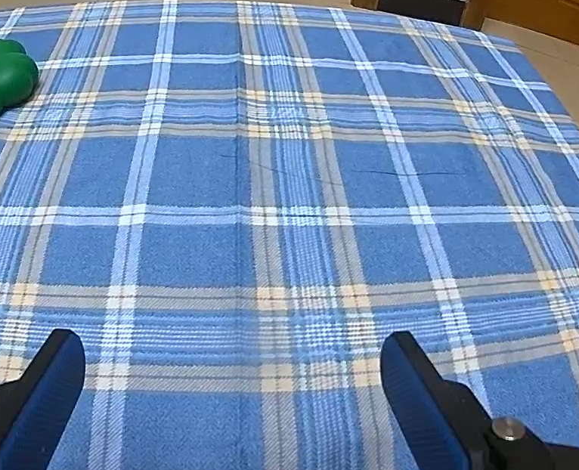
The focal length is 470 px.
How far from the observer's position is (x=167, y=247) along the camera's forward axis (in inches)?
8.51

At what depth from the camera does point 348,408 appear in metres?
0.179

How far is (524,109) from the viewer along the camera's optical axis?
0.338m

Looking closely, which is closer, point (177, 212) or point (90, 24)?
point (177, 212)

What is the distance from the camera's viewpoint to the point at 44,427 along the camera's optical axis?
0.079 metres

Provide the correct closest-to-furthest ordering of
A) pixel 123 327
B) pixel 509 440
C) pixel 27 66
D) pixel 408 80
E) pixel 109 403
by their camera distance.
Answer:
pixel 509 440 → pixel 109 403 → pixel 123 327 → pixel 27 66 → pixel 408 80

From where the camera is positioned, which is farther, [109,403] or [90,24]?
[90,24]

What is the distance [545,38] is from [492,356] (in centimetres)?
219.3

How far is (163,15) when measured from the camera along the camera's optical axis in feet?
1.186

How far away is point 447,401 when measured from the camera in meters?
0.085

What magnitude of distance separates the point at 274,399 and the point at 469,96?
27.5cm

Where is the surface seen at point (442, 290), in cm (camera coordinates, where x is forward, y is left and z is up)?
(21.9, -7.5, -2.7)

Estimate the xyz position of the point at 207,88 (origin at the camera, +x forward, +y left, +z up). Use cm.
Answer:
(29.8, 5.4, 9.9)

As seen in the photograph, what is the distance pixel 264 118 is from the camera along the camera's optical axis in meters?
0.284

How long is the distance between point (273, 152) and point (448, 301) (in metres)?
0.128

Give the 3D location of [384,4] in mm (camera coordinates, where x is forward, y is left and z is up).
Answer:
(1649, -393, 895)

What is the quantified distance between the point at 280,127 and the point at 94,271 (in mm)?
142

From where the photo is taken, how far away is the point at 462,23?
1660mm

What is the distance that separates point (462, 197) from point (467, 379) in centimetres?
11.3

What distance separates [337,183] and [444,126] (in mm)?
104

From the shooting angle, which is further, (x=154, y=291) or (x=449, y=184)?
(x=449, y=184)

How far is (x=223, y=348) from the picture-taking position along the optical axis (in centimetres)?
18.9

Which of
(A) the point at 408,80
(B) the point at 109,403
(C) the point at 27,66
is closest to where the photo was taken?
(B) the point at 109,403
